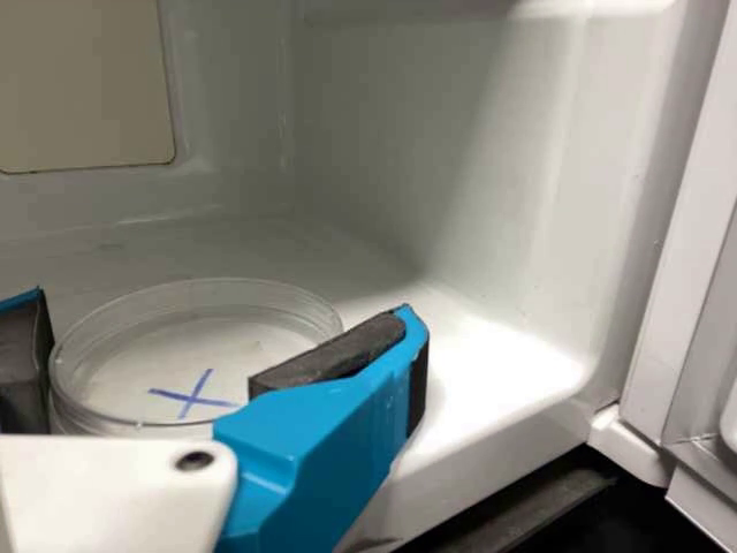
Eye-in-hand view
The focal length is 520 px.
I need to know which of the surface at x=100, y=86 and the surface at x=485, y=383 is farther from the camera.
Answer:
The surface at x=100, y=86.
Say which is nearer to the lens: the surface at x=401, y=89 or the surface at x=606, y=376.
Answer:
The surface at x=606, y=376.
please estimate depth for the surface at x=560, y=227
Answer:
About 19.2 centimetres from the camera.
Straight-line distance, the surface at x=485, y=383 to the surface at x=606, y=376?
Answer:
My estimate is 4.8 centimetres.
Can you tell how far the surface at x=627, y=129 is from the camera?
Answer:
Looks like 16.3 centimetres.
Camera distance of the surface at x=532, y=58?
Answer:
The surface at x=532, y=58 sits about 18.6 centimetres away.
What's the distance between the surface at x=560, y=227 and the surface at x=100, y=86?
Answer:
About 27.3 centimetres apart.
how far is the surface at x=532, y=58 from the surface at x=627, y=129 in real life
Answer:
~4.5 centimetres
